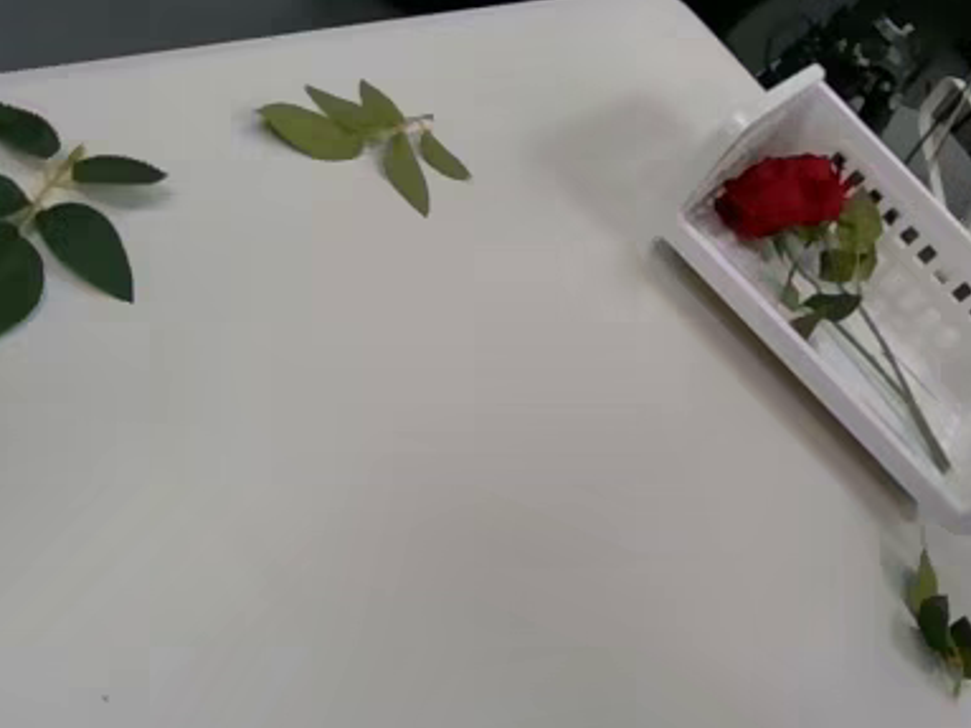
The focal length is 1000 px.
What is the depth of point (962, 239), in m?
0.947
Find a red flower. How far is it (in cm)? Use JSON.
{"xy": [784, 191], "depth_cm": 85.7}
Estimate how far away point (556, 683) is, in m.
0.496
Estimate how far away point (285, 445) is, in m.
0.484
